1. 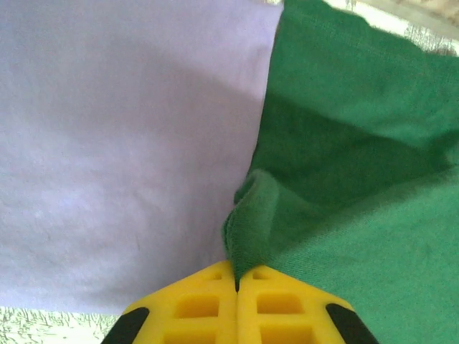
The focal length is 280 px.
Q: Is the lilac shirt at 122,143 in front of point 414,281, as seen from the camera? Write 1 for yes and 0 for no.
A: 1
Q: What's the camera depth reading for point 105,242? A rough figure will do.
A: approx. 6 inches
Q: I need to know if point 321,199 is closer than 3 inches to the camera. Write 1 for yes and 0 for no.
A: 0
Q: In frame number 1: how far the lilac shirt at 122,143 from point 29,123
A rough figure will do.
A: approx. 2 inches
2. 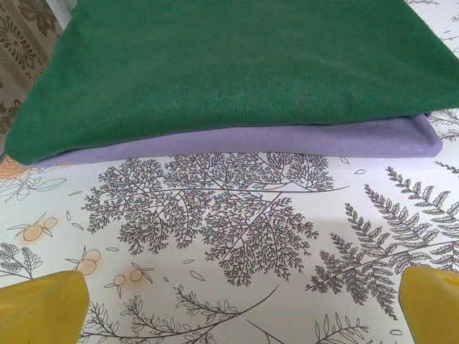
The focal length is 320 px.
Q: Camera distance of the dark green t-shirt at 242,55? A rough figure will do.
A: approx. 8 inches
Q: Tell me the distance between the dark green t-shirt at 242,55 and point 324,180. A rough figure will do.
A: approx. 4 inches
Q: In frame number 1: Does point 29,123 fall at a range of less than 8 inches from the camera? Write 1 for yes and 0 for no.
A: 1
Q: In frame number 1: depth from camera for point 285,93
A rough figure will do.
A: approx. 8 inches
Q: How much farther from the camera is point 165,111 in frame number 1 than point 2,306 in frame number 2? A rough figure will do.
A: 4 inches
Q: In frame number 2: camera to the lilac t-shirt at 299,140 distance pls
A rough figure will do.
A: approx. 7 inches
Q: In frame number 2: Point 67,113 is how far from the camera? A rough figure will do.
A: approx. 8 inches
